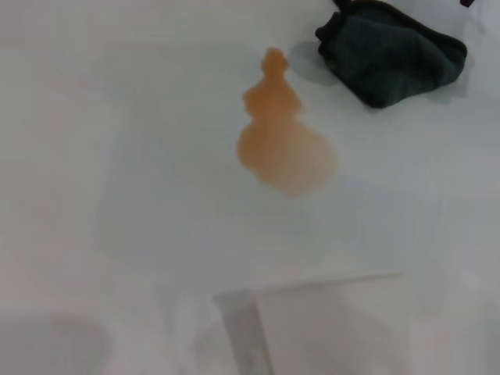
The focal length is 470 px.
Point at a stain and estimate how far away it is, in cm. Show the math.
Position in the image: (291, 156)
Edges: (252, 88), (305, 194)
Size in pixels = sqrt((305 - 252)^2 + (194 - 88)^2) = 119 px
Real size ≈ 8.0 cm
Distance = focal length * real size / size in pixels = 470 * 8.0 / 119 = 31.6 cm
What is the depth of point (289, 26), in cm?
34.8
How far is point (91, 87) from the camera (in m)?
0.28
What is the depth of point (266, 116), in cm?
30.7
